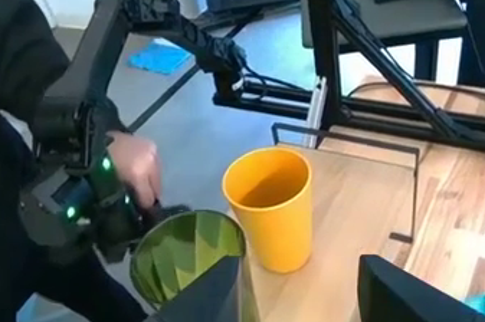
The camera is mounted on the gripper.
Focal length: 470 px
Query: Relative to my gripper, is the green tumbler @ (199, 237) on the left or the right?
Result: left
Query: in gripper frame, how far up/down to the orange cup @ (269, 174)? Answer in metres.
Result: 0.09 m down
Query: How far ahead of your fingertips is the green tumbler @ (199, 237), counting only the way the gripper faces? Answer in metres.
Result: 0.25 m
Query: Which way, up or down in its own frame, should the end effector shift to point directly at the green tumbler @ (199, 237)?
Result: down
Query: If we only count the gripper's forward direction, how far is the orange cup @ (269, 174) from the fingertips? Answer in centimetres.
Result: 37 cm
